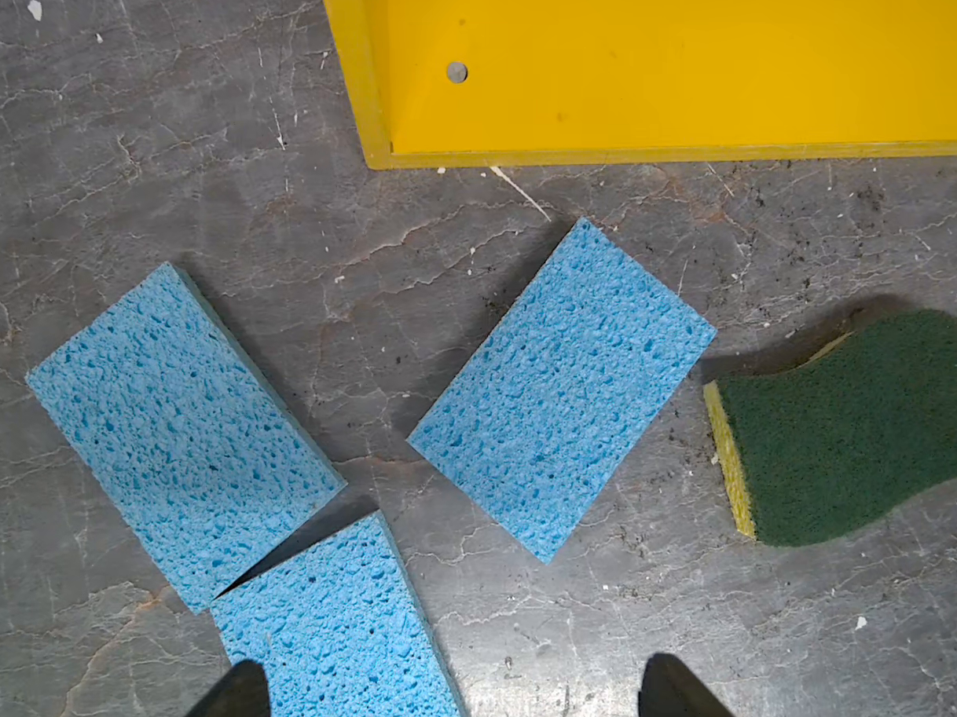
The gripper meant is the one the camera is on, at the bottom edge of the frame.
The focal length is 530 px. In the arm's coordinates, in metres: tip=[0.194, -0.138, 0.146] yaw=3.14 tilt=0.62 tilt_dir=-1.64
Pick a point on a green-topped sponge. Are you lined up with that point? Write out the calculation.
Green-topped sponge: at (837, 437)
Spot straight below the gripper: (441, 572)
Offset right in the picture ≈ 0.162 m
Offset up in the picture ≈ 0.053 m
Picture right, in the arm's axes = (cos(yaw), sin(yaw)) = (cos(3.14), sin(3.14)) = (-1.000, 0.002)
Picture up, in the arm's axes = (-sin(yaw), cos(yaw)) = (-0.002, -1.000)
Move = offset right · picture right + offset up · picture up = 0.162 · (-1.000, 0.002) + 0.053 · (-0.002, -1.000) = (-0.162, -0.053) m
Goal = tip + move = (0.194, -0.138) + (-0.162, -0.053) = (0.032, -0.191) m
Length of the move = √((-0.162)² + (-0.053)²) = 0.170 m
Lined up (within 0.02 m)? 0.170 ≥ 0.02, so no
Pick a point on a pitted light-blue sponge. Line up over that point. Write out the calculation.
Pitted light-blue sponge: at (208, 466)
Spot straight below the gripper: (441, 572)
Offset right in the picture ≈ -0.096 m
Offset up in the picture ≈ 0.043 m
Picture right, in the arm's axes = (cos(yaw), sin(yaw)) = (cos(3.14), sin(3.14)) = (-1.000, 0.002)
Picture up, in the arm's axes = (-sin(yaw), cos(yaw)) = (-0.002, -1.000)
Move = offset right · picture right + offset up · picture up = -0.096 · (-1.000, 0.002) + 0.043 · (-0.002, -1.000) = (0.096, -0.043) m
Goal = tip + move = (0.194, -0.138) + (0.096, -0.043) = (0.290, -0.181) m
Length of the move = √(0.096² + (-0.043)²) = 0.105 m
Lined up already (within 0.02 m)? 0.105 ≥ 0.02, so no
